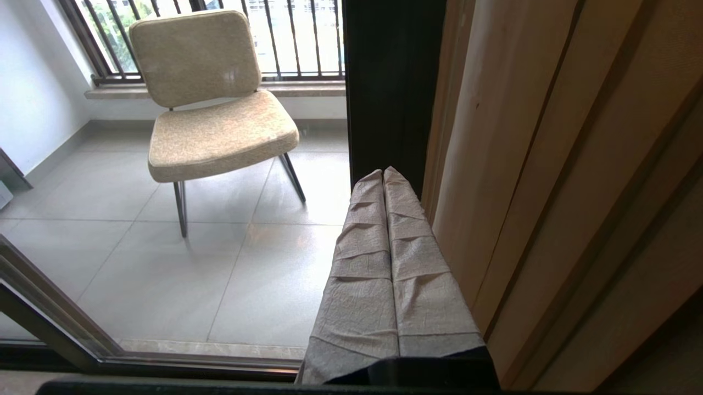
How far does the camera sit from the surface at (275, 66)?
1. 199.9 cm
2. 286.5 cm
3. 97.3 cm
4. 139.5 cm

1. 199.9 cm

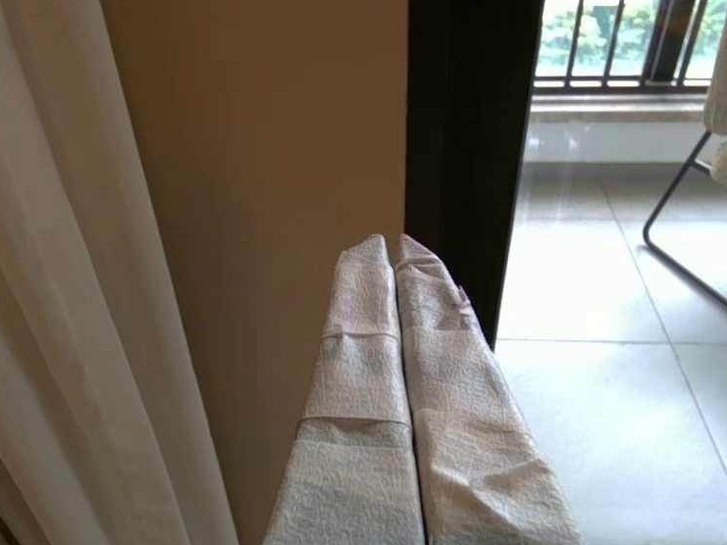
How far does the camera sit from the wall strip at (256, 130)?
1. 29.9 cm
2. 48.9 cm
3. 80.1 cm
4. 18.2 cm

2. 48.9 cm

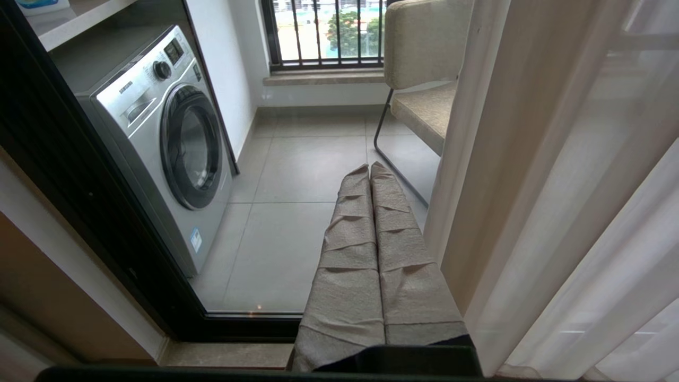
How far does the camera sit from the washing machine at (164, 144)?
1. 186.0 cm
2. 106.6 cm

2. 106.6 cm

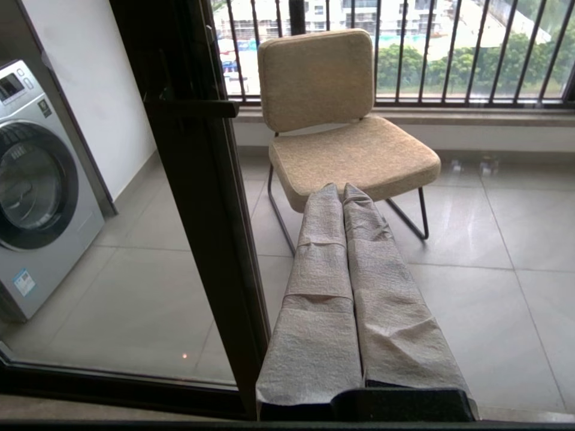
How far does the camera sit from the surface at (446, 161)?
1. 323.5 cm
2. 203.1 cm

2. 203.1 cm

